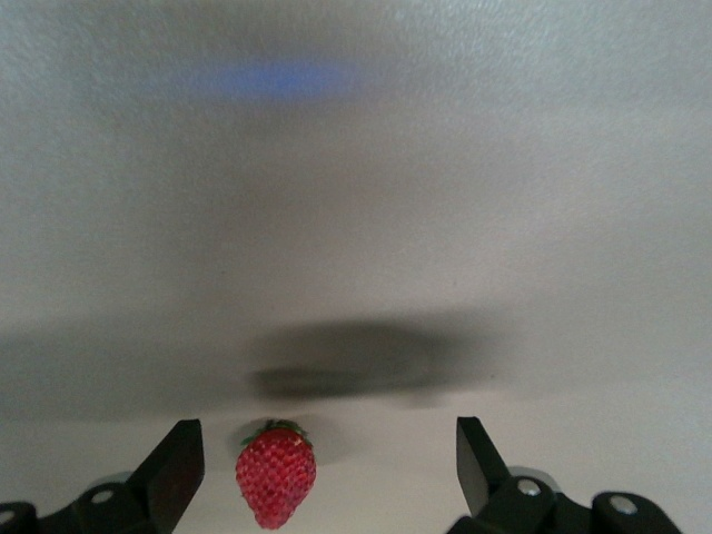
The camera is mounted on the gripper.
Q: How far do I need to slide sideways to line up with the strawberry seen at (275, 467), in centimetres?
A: 2.0 cm to the left
